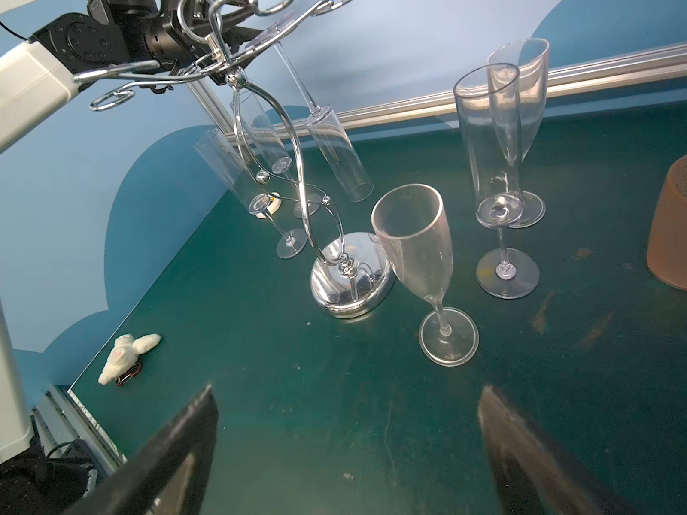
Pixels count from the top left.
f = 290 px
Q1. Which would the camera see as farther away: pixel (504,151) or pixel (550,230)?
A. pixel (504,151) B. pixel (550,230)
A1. B.

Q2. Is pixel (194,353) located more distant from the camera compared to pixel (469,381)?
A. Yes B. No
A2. A.

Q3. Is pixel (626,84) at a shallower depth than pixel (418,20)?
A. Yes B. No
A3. A.

